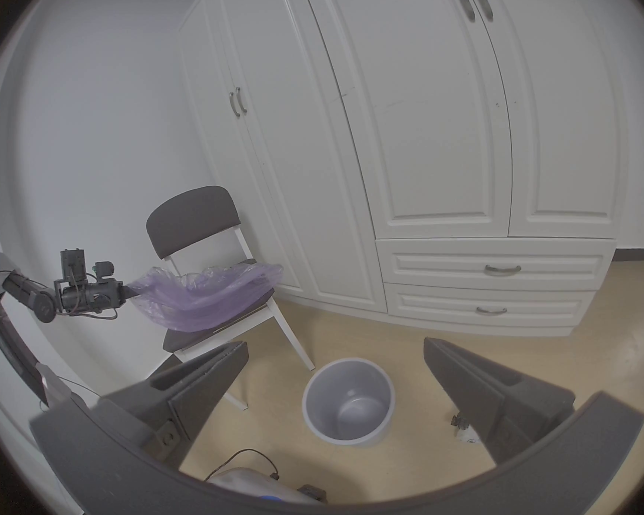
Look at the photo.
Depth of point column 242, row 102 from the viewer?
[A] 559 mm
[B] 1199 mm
[A] 559 mm

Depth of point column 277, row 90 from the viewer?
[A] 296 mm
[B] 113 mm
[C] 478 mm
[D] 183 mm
[C] 478 mm

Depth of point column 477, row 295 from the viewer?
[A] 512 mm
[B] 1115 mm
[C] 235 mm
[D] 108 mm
[A] 512 mm

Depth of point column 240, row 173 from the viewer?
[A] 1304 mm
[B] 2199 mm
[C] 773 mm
[C] 773 mm

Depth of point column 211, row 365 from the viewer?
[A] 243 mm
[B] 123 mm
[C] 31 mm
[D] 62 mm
[D] 62 mm

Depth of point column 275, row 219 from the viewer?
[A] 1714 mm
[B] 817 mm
[B] 817 mm

